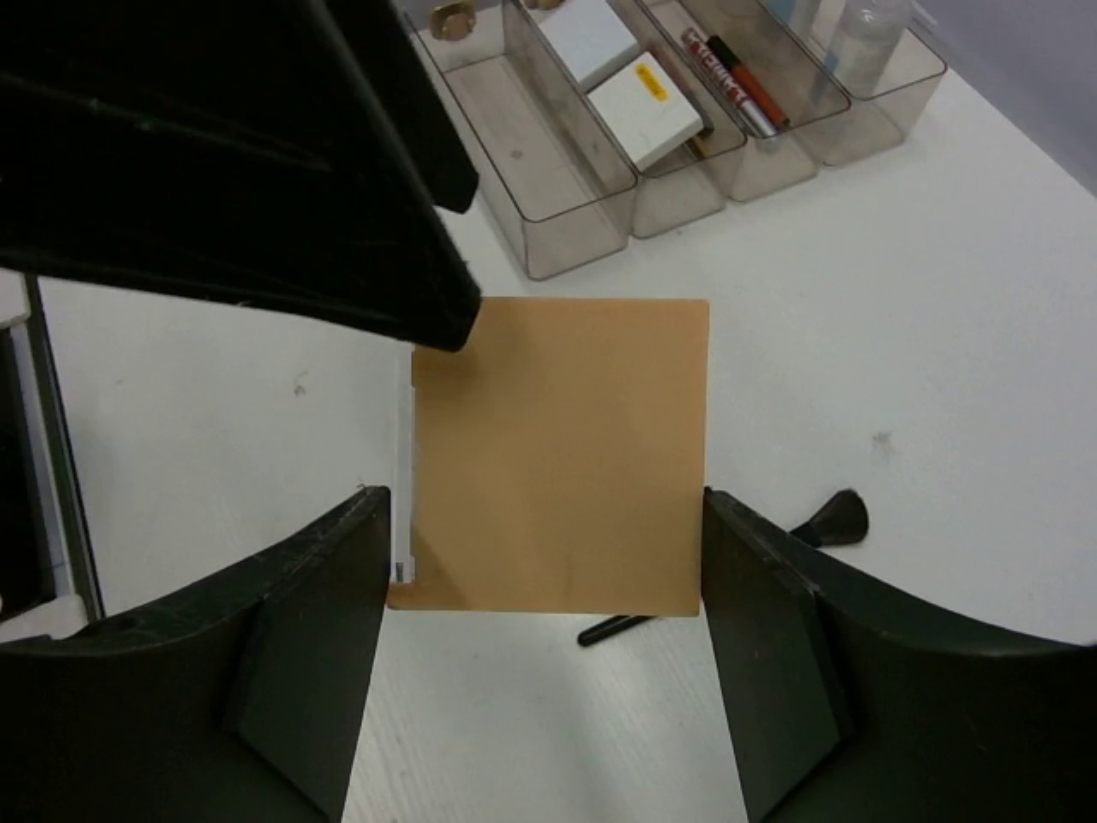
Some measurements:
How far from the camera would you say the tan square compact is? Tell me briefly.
143 mm, roughly.
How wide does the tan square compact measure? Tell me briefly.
The tan square compact: about 65 mm.
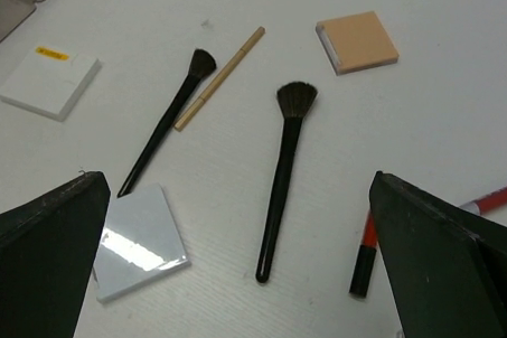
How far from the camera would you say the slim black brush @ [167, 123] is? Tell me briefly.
415 mm, roughly.
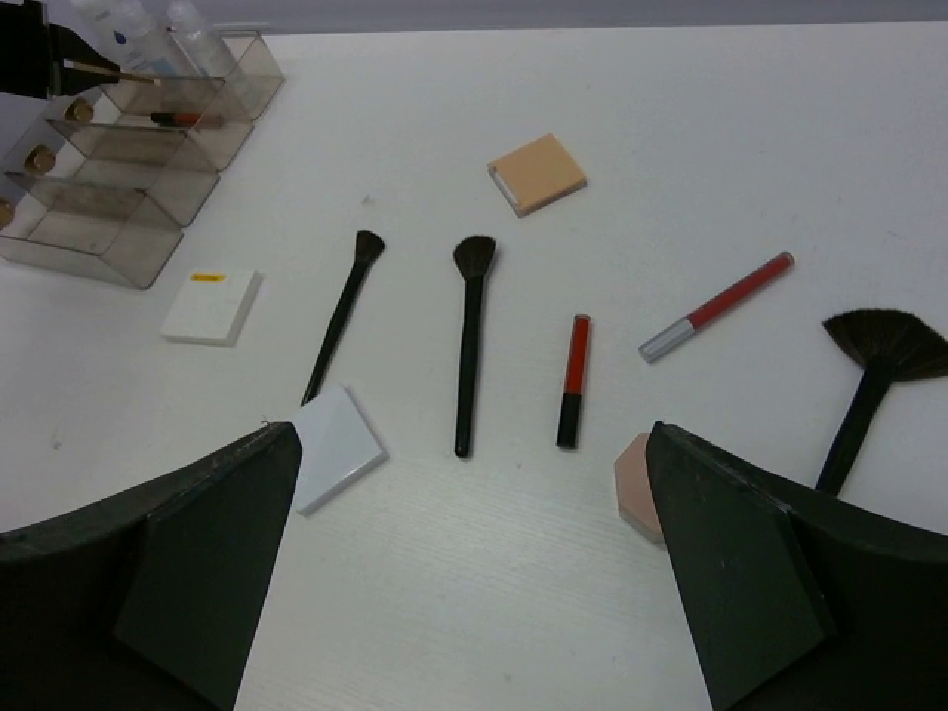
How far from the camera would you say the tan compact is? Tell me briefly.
514 mm, roughly.
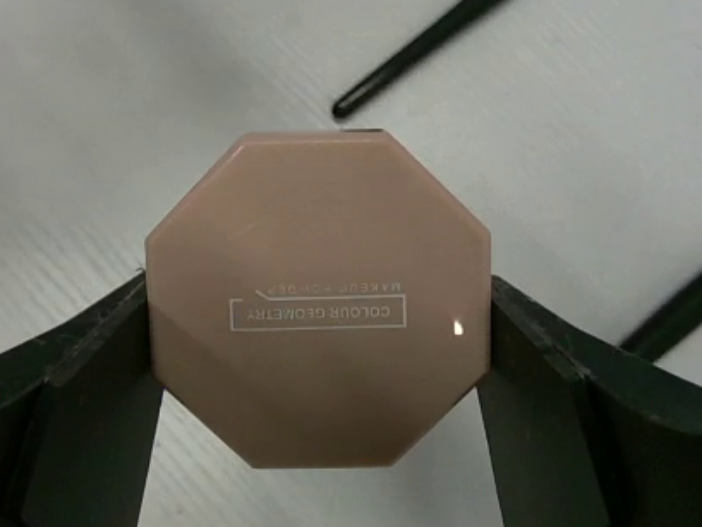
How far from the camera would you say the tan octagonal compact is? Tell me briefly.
121 mm, roughly.
